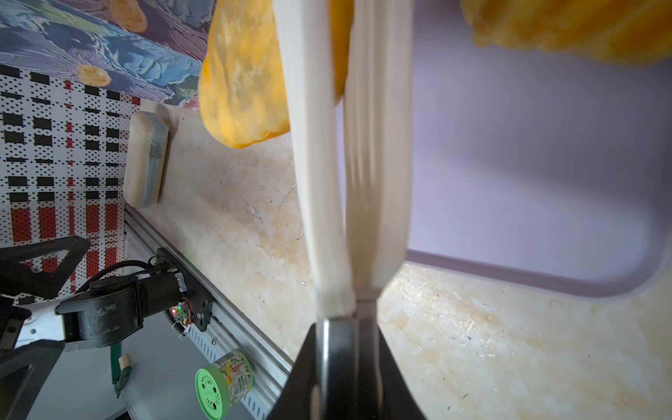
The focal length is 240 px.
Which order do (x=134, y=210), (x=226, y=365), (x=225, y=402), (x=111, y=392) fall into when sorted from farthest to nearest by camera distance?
(x=111, y=392), (x=134, y=210), (x=226, y=365), (x=225, y=402)

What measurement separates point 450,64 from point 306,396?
220mm

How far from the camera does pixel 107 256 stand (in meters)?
0.61

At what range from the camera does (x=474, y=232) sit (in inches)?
7.41

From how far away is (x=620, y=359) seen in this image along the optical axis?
152 mm

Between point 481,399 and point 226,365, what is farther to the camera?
point 226,365

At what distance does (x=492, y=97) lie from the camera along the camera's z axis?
17.4 cm

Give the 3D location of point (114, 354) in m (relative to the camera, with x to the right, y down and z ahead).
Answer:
(-0.654, 0.403, 0.680)

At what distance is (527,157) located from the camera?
0.17 meters

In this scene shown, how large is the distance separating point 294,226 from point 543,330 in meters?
0.25

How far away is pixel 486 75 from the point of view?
0.576 ft

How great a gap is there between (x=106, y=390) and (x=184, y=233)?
0.72 m

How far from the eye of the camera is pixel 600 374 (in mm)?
158

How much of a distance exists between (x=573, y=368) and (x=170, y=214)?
1.968 ft

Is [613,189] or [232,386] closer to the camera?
[613,189]

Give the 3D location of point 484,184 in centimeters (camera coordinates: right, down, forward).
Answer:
(11.1, -1.5, 18.1)

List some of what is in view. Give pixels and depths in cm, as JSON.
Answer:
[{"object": "orange loaf", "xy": [244, 71], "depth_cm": 9.4}]

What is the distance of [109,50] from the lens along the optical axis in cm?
17.4
